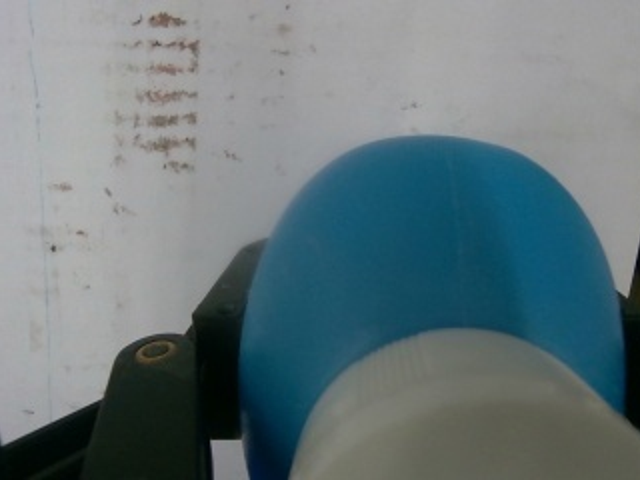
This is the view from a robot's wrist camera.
Q1. Does the camera see point (357, 317) at a greater distance than point (91, 229)? Return a boolean.
A1. False

Q2. What's the straight distance from point (587, 145) over to point (355, 293) (cm)? Roughly is fine. Write numbers in words.
A2. Eighteen centimetres.

Q3. How far from the camera would you say point (291, 347) is (cm)? Roughly is fine. Write numbers in words.
A3. Seven centimetres.

Q4. Would you say point (587, 145) sits under 8 centimetres away from the camera? Return a boolean.
A4. False

